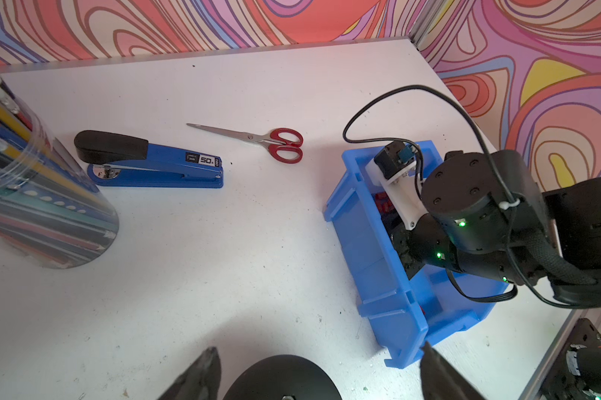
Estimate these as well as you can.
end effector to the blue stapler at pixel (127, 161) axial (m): 0.224
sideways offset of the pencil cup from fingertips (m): 0.213 left
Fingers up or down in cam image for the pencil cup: up
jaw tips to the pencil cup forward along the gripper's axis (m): 0.110
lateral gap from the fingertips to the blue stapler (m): 0.219 left
